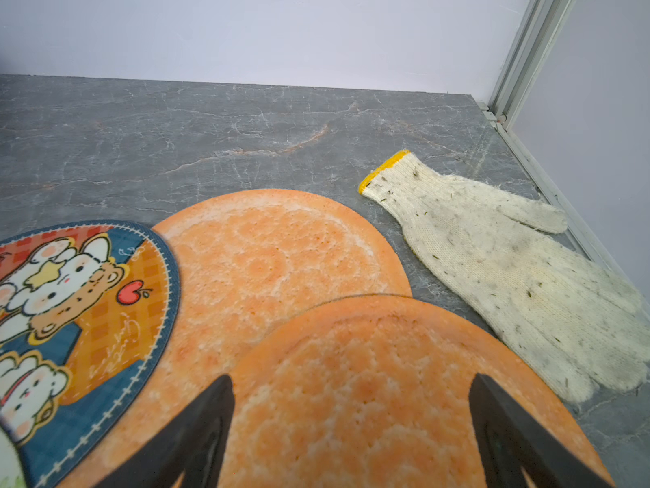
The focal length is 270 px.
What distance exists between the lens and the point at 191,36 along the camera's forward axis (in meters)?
0.351

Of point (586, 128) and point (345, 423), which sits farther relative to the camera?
point (586, 128)

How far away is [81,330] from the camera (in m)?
0.178

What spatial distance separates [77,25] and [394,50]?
39.1 cm

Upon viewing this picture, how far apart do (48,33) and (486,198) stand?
0.549 metres

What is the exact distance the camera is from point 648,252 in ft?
0.701

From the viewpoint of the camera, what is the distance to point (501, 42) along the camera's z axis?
0.325 meters

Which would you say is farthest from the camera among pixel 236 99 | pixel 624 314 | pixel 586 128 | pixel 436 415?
pixel 236 99

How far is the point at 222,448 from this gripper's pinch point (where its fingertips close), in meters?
0.046

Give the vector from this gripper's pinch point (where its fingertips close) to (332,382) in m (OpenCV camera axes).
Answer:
(-0.004, 0.023, 0.059)

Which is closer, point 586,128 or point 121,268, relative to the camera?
point 121,268

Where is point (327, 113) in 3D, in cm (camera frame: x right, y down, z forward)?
(0.5, -15.9, 35.5)

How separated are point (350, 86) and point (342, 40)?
0.051m

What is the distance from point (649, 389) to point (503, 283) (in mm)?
92

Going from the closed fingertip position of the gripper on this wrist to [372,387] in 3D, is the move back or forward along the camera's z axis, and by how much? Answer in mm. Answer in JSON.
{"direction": "forward", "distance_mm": 57}

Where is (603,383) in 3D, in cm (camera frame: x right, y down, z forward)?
(16.0, 7.5, 14.4)

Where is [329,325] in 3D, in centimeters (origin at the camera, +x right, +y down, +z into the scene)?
(0.4, 4.8, 17.6)

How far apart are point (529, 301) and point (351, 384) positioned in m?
0.132

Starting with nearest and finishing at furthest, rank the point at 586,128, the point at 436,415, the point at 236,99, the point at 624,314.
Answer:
the point at 436,415, the point at 624,314, the point at 586,128, the point at 236,99

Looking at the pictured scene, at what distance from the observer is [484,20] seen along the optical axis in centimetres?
31.2

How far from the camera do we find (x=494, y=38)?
1.058 feet

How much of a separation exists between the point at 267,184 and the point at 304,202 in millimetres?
48

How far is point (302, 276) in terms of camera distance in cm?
19.7

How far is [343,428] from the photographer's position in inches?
5.51

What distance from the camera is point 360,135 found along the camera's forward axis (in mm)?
322

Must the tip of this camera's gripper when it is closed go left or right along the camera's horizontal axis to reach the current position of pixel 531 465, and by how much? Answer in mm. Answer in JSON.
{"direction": "right", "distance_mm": 44}

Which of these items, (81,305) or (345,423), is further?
(81,305)
